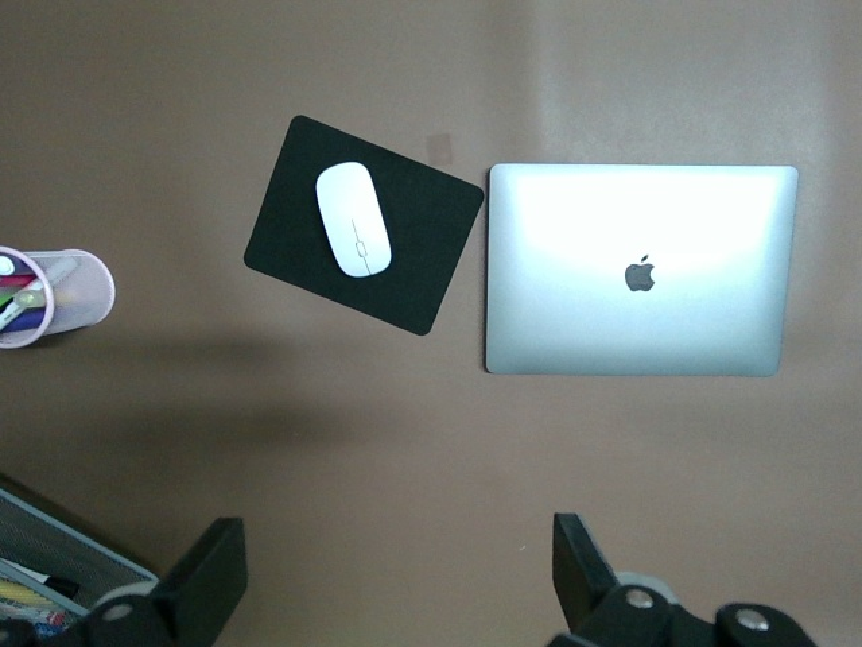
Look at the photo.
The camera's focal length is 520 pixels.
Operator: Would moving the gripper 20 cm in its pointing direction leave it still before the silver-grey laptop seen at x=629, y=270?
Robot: Yes.
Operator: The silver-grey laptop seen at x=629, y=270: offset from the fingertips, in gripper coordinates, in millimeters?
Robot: Move 205 mm right, 90 mm up and 368 mm forward.
